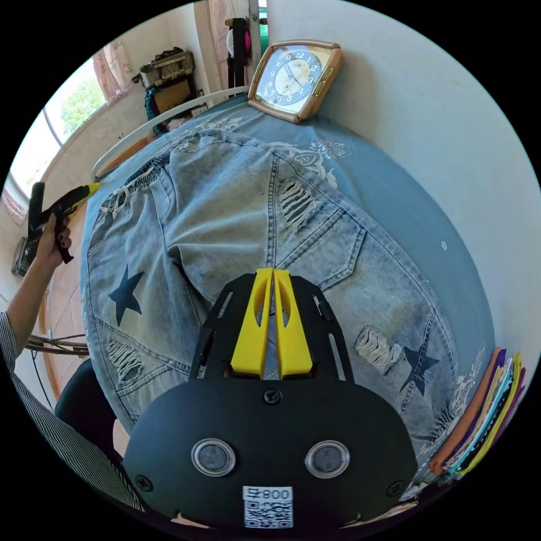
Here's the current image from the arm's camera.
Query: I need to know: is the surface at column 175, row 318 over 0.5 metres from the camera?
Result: Nope.
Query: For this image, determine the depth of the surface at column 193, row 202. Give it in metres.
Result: It's 0.286 metres away.
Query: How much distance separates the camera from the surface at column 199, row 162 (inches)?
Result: About 11.9 inches.
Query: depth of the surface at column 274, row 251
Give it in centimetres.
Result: Around 26.8 centimetres.
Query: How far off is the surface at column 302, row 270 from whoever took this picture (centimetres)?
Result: 25.6 centimetres from the camera.
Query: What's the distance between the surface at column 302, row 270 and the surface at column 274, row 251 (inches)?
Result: About 2.3 inches, straight-line.
